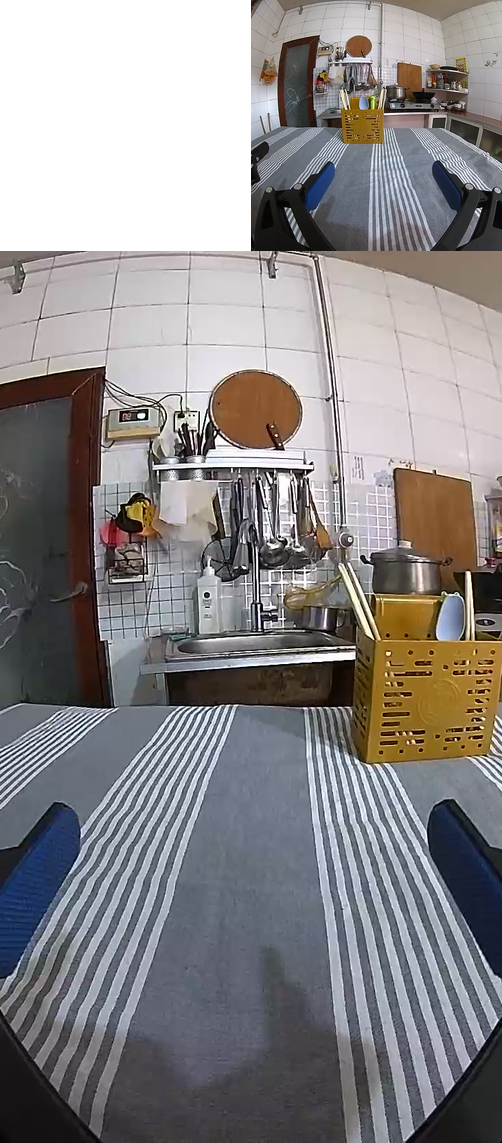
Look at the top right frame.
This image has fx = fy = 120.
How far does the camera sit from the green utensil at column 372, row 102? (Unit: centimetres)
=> 46.2
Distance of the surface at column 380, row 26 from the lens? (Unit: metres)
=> 1.403
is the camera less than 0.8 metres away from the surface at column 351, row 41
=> no
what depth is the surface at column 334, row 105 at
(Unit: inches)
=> 61.4
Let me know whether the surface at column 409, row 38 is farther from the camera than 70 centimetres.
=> yes
